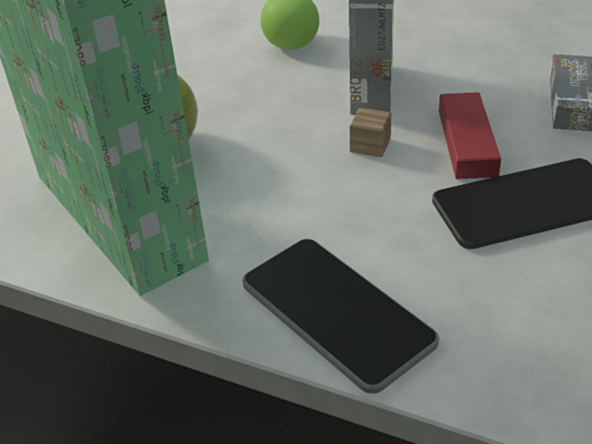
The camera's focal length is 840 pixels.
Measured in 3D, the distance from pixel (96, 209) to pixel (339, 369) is 8.4 in.
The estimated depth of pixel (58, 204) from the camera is 28.1 in.
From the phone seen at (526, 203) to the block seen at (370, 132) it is 5.8 in.
